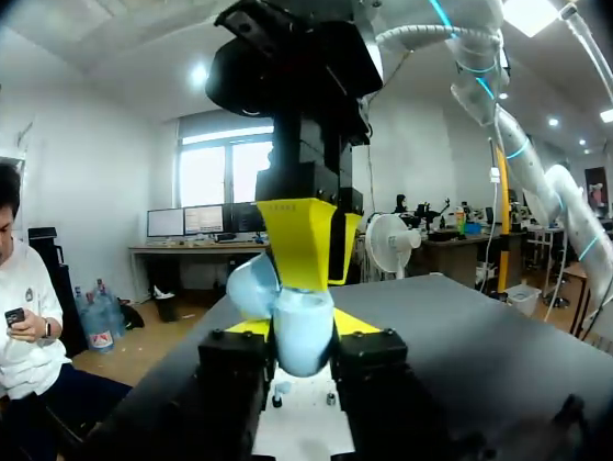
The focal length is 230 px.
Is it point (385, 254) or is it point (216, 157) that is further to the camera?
point (216, 157)

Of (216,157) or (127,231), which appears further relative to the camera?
(216,157)

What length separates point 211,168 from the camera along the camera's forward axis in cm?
291.9

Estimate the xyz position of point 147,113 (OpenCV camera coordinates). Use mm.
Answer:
(-2187, -1594, 2315)

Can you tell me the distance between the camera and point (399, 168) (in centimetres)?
268.0

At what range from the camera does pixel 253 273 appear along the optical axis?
9.5 centimetres

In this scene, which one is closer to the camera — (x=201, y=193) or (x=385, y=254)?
(x=385, y=254)

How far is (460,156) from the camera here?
101.55 inches

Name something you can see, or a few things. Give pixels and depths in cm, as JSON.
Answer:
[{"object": "pale blue earbud case", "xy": [299, 323], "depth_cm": 8.5}]

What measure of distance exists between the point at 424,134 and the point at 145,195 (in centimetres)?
379.7

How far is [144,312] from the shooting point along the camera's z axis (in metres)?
1.96

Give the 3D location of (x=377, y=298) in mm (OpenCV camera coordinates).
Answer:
(181, 172, 550)

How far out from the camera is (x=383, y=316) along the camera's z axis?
43.6 centimetres

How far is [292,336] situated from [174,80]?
291.6cm

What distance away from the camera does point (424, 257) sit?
1.60m

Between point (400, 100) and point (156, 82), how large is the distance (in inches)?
123.39

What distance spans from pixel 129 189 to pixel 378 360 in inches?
120.27

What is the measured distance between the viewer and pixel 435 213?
1777 millimetres
